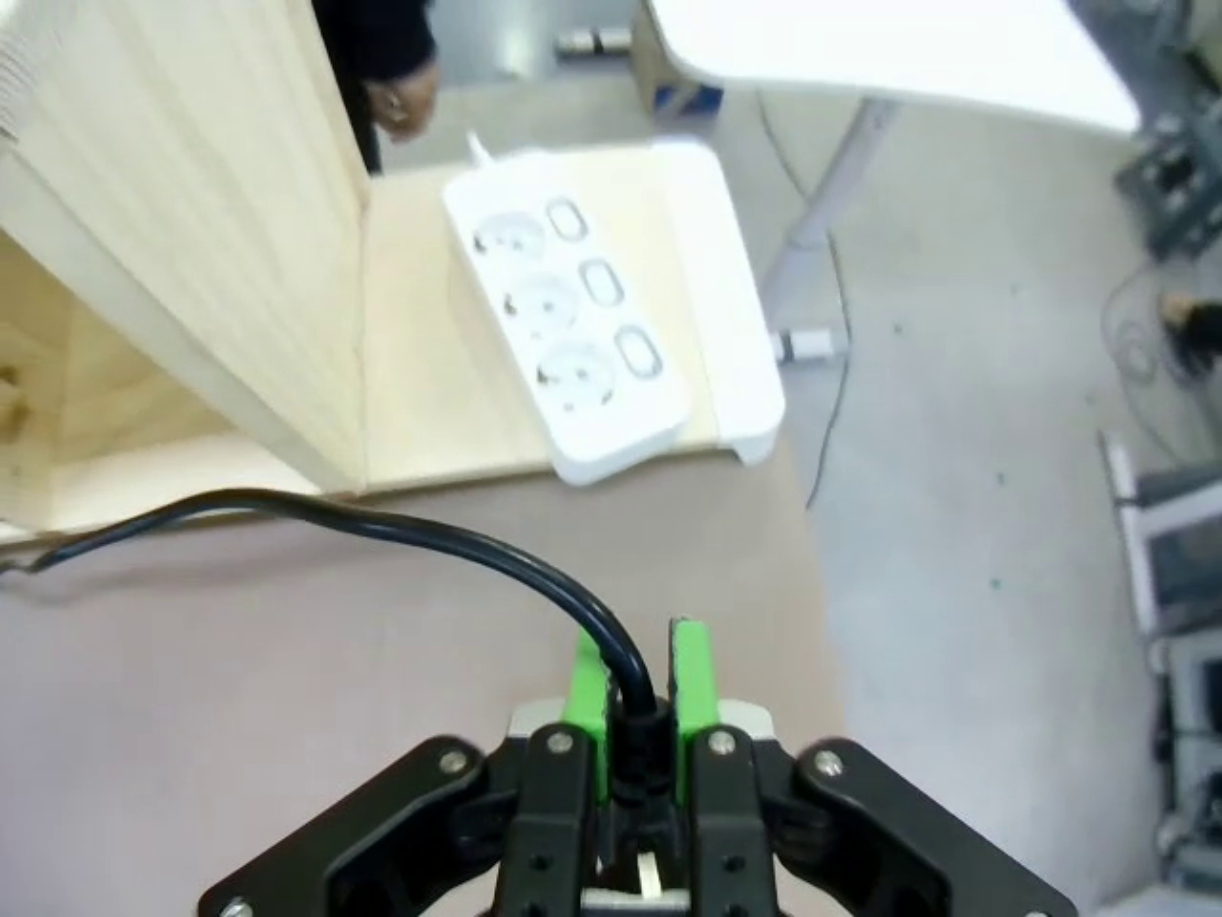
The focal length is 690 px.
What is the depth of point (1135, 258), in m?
1.707
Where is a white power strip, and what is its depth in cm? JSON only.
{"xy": [608, 392], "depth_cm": 32.2}
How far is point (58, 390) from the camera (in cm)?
31.5
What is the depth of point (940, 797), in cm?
124.4
